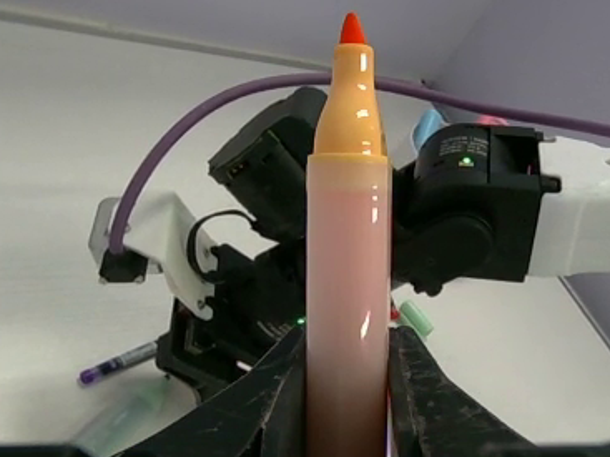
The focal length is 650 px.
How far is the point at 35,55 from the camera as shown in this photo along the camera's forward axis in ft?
2.196

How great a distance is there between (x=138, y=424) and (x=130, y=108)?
350 mm

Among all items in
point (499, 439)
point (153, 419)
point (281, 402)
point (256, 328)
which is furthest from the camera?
point (153, 419)

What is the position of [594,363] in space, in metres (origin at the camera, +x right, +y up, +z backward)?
(0.358, -0.166, -0.763)

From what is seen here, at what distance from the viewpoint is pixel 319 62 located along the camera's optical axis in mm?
977

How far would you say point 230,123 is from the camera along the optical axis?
74.1cm

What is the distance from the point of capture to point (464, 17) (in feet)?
3.363

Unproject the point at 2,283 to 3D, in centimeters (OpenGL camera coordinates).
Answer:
(-21.2, -4.0, -48.2)

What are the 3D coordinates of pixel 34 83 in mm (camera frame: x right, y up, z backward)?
(-249, 133, -639)

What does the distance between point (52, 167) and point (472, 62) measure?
0.712m

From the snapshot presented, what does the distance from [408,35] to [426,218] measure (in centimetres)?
76.3

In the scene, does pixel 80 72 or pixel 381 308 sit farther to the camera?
pixel 80 72

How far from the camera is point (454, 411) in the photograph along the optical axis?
8.8cm

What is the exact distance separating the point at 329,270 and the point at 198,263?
0.935 feet

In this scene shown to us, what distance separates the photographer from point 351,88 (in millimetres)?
115

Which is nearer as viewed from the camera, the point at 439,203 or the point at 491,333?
the point at 439,203

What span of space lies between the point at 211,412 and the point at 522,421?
2.023ft

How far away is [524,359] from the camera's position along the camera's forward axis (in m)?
0.702

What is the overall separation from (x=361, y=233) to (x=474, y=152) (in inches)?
9.24

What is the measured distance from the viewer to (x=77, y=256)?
0.527 m

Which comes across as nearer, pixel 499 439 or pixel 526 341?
pixel 499 439

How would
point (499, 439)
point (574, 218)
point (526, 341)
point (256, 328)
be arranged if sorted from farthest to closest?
point (526, 341) > point (256, 328) > point (574, 218) > point (499, 439)

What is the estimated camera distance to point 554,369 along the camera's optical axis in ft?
2.347
